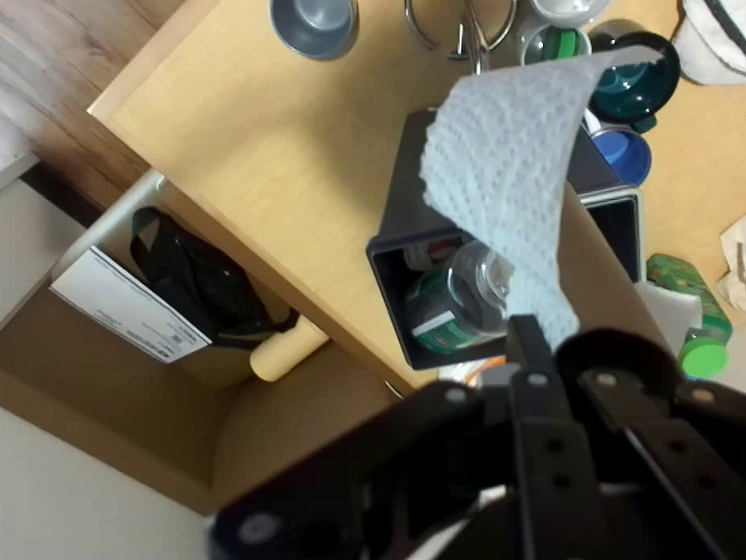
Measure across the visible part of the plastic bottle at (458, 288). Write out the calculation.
Real span ≈ 7.5 cm
Opposite edges: (448, 258), (476, 343)
Span in pixels = √((476 - 448)² + (343 - 258)²) = 89 px
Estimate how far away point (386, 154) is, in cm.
81.3
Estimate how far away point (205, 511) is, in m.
1.437
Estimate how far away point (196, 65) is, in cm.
74.5
